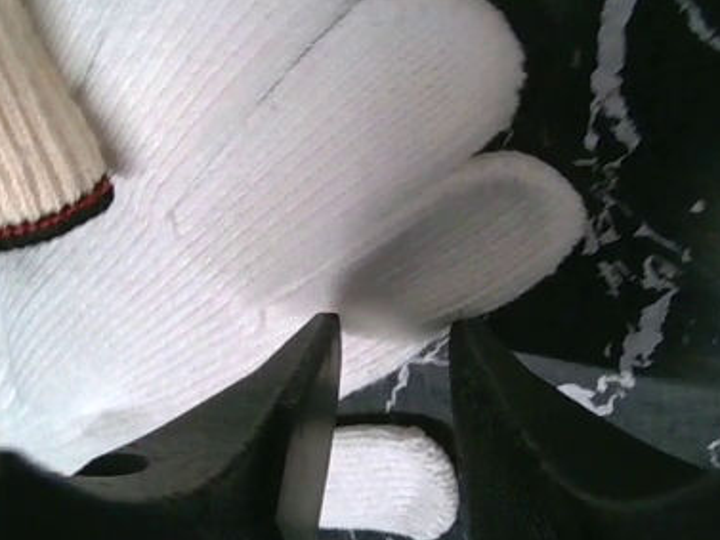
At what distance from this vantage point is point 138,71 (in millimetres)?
135

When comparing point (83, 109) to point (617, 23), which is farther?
point (83, 109)

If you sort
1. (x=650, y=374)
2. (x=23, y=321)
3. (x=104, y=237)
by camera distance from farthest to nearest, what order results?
(x=23, y=321), (x=104, y=237), (x=650, y=374)

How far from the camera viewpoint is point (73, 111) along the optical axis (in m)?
0.140

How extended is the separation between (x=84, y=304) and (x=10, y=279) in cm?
2.3

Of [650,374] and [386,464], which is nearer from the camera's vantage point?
[650,374]

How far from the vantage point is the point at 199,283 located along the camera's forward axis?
0.528 ft

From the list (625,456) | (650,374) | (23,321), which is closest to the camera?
(625,456)

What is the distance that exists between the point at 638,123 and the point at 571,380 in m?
0.057

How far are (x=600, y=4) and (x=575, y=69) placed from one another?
0.41 inches

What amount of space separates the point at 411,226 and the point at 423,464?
0.065 m

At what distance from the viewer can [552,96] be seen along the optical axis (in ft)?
0.378

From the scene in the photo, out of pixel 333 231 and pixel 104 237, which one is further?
pixel 104 237

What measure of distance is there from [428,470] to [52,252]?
0.325ft

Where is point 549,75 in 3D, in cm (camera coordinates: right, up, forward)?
(2.9, 3.0, 11.4)

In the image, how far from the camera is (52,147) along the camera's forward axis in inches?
5.45

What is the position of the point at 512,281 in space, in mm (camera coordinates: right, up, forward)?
(28, -2, 136)

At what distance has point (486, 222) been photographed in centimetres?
13.0

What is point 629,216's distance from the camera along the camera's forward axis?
0.399 ft

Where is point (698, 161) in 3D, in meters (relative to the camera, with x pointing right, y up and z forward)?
(0.052, 0.017, 0.112)

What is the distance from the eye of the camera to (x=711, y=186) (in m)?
0.113

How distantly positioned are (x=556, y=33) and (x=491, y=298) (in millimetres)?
52

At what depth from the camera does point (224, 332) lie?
16.7 centimetres
